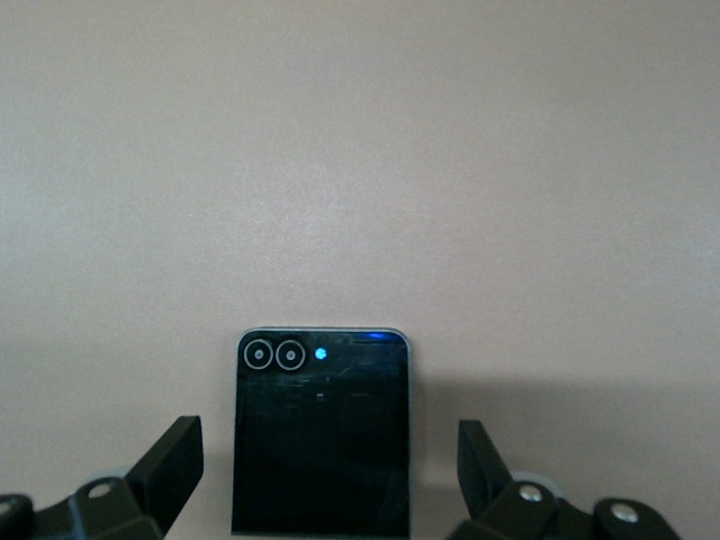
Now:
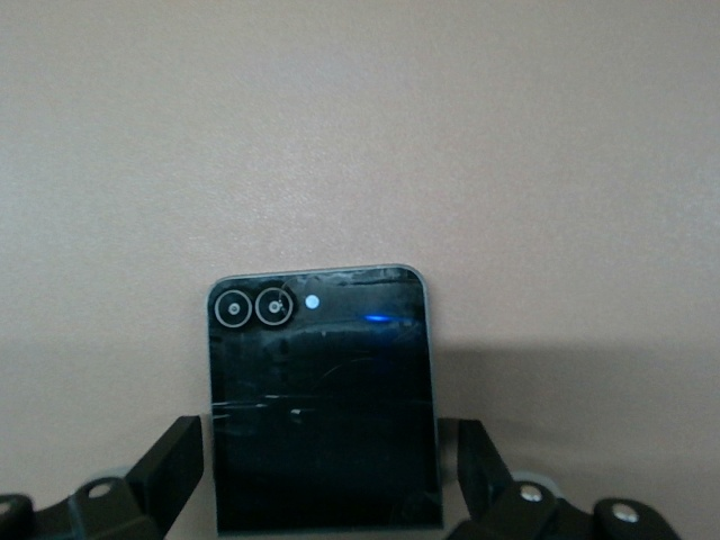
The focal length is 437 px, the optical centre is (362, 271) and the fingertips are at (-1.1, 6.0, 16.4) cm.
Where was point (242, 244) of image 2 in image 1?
[267, 299]
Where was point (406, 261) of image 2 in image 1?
[397, 324]
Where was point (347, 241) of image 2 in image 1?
[351, 303]
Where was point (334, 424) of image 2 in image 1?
[330, 451]
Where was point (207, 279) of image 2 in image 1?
[236, 325]
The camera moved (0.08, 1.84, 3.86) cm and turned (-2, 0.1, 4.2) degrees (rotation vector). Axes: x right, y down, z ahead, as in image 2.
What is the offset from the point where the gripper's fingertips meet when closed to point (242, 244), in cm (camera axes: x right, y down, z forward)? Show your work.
Match in image 1: (267, 299)
Lens distortion: small
Without the rotation = (267, 299) rotated by (2, -0.1, -4.2) degrees = (268, 291)
Disparity in y = 291 - 244 = 47 px
Pixels from centre = 291 - 271 = 20 px
Depth = (focal length * move down - pixels from centre * move ahead) / disparity = (437 * 1.84 - 20 * 3.86) / 47 = (804.08 - 77.2) / 47 = 726.88 / 47 = 15.5 cm
Right of the camera = (x - centre x) * depth / focal length = (242 - 362) * 15.5 / 437 = -4.3 cm
Down from the camera = (y - centre y) * depth / focal length = (244 - 271) * 15.5 / 437 = -1.0 cm
Offset = (right, down, depth) - fingertips = (-4.3, -1.0, 15.5) - (-1.1, 6.0, 16.4) = (-3.2, -7.0, -0.9) cm
Between the fingers? no
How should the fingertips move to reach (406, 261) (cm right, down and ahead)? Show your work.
Match in image 1: (397, 324)
Lens distortion: small
Without the rotation = (397, 324) rotated by (2, -0.1, -4.2) degrees = (399, 306)
Disparity in y = 306 - 261 = 45 px
Pixels from centre = 306 - 271 = 35 px
Depth = (focal length * move down - pixels from centre * move ahead) / disparity = (437 * 1.84 - 35 * 3.86) / 45 = (804.08 - 135.1) / 45 = 668.98 / 45 = 14.9 cm
Right of the camera = (x - centre x) * depth / focal length = (406 - 362) * 14.9 / 437 = 1.5 cm
Down from the camera = (y - centre y) * depth / focal length = (261 - 271) * 14.9 / 437 = -0.3 cm
Offset = (right, down, depth) - fingertips = (1.5, -0.3, 14.9) - (-1.1, 6.0, 16.4) = (2.6, -6.3, -1.5) cm
Between the fingers? no
